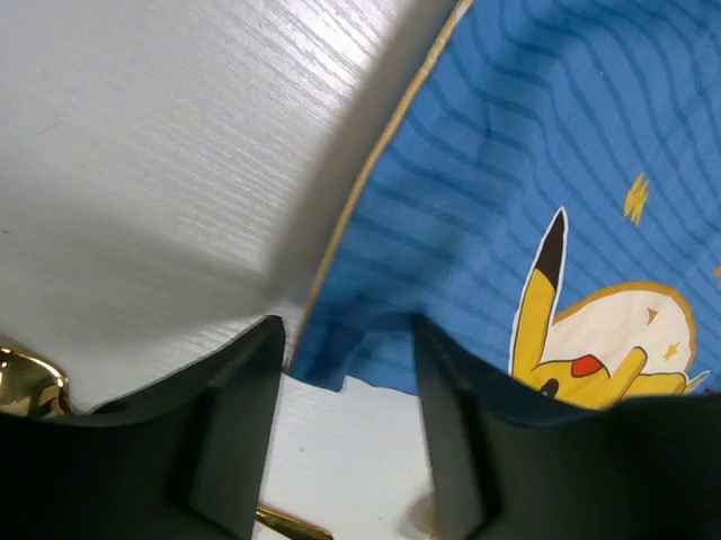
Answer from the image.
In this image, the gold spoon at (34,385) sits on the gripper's left.
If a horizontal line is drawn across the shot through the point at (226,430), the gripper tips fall above it.
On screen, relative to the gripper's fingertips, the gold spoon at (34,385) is lower.
